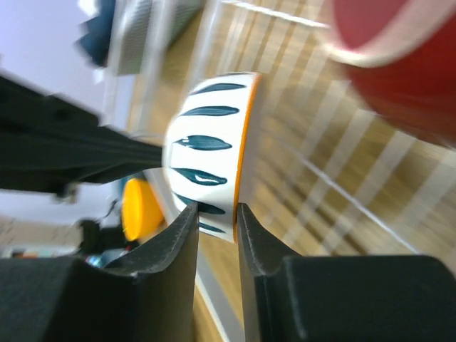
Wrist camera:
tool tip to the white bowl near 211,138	3.8cm
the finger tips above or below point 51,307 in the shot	above
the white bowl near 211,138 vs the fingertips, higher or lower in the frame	higher
